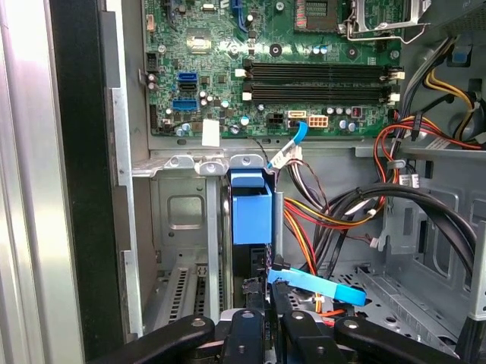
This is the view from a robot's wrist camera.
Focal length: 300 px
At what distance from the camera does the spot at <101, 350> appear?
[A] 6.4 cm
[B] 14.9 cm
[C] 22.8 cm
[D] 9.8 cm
B

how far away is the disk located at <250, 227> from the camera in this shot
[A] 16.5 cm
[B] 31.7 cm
A

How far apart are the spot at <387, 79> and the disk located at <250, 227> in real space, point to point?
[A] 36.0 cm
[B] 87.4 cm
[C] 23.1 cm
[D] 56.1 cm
C

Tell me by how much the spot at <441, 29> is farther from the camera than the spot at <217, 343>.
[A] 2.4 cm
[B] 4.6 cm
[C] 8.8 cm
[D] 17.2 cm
D

